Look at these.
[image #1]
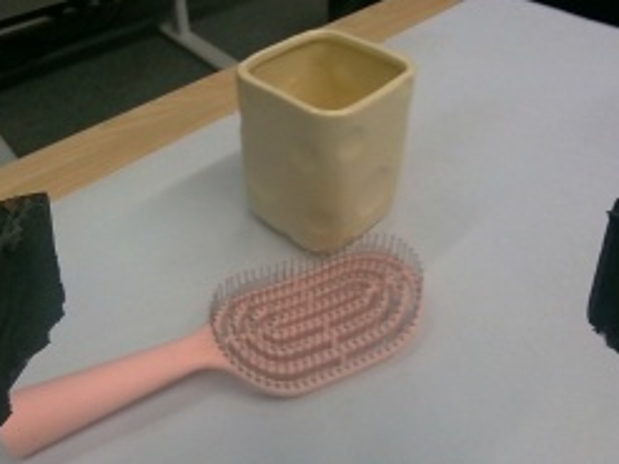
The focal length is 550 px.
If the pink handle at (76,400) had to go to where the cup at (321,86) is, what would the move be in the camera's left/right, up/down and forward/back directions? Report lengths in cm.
Right by 12.4 centimeters, then up by 16.7 centimeters, then forward by 10.3 centimeters.
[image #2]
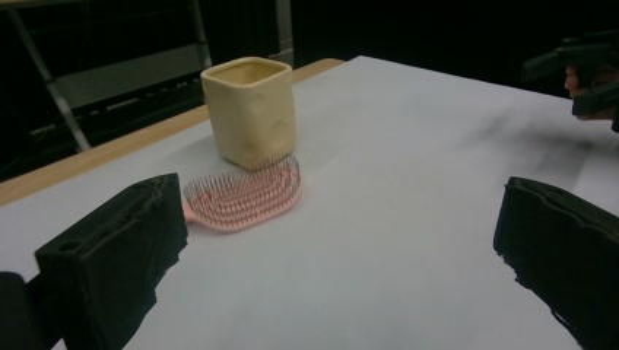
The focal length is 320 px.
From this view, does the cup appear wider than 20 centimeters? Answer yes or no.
No.
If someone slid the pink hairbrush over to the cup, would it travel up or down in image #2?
Up.
